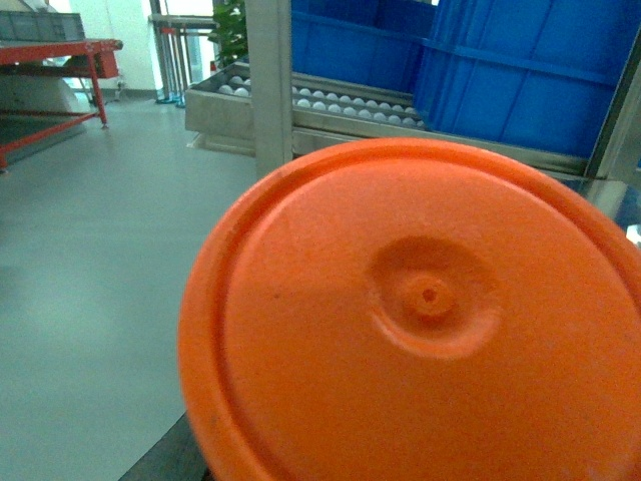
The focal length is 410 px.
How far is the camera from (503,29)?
0.715 metres

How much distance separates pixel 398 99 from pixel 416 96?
0.439 ft

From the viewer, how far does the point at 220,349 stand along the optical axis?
0.223 feet

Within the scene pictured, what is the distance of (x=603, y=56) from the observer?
72.5cm

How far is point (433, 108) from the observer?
83.9 centimetres

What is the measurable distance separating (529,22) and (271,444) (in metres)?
0.857

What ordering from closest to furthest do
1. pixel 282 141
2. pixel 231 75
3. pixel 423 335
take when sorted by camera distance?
1. pixel 423 335
2. pixel 282 141
3. pixel 231 75

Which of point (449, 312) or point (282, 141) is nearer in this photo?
point (449, 312)

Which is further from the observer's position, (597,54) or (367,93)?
(367,93)

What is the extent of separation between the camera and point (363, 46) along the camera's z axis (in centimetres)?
114.1

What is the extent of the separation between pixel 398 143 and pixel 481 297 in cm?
3.9

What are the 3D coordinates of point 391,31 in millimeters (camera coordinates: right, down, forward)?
(171, -602, 1111)

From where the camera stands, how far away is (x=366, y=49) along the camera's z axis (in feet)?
3.761

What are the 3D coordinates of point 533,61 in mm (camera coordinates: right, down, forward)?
(372, -340, 728)

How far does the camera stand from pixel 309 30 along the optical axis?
3.642 ft

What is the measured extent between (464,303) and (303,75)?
3.884ft

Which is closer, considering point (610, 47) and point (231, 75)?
point (610, 47)

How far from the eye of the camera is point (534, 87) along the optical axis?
2.484 ft

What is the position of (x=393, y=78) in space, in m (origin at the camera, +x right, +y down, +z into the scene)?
(0.189, -0.506, 1.196)

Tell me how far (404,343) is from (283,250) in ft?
0.089

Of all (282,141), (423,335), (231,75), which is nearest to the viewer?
(423,335)

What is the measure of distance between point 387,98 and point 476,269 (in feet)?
3.815

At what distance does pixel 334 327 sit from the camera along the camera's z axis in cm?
6.9
